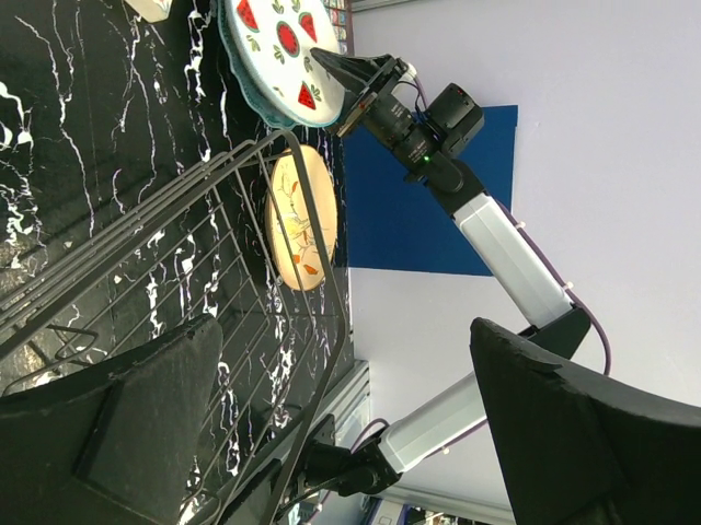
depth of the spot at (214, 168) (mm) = 436
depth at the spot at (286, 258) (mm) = 572
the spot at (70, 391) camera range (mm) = 75
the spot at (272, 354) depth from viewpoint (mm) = 568
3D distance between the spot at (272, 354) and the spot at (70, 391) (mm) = 505
